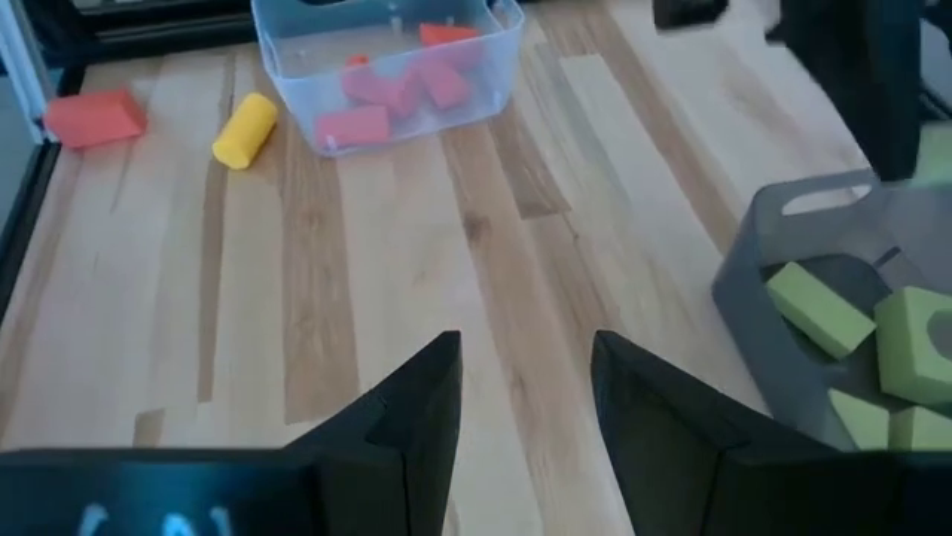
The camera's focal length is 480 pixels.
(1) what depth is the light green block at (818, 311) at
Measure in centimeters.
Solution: 30.0 cm.
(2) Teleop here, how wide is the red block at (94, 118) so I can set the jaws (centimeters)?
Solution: 3.9 cm.
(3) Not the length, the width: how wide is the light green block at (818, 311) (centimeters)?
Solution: 3.1 cm.
